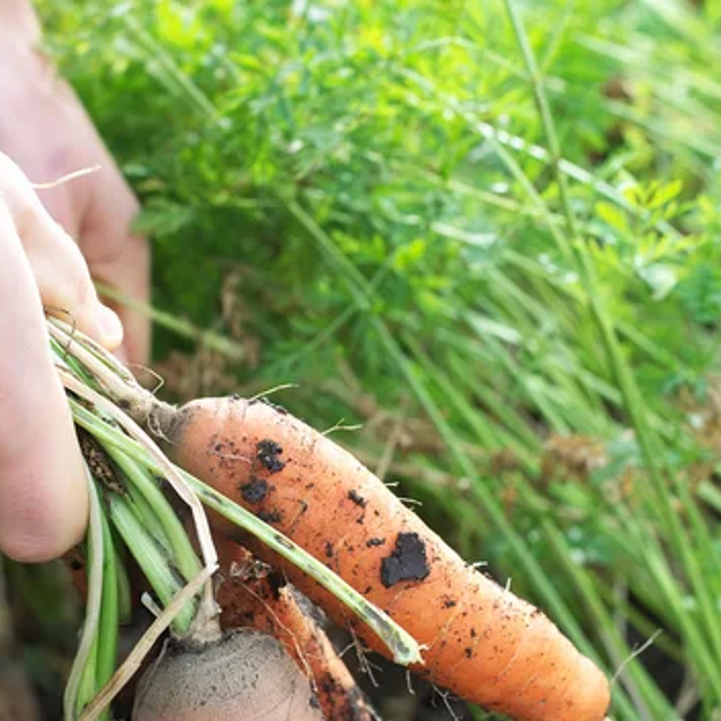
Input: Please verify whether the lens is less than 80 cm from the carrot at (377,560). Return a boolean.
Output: True
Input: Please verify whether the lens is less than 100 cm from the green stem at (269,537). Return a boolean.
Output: True
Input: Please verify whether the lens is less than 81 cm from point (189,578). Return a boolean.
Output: True
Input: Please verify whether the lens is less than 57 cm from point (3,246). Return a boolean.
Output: True
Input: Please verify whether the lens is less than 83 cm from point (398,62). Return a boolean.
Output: True
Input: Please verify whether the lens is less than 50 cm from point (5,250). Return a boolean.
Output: True
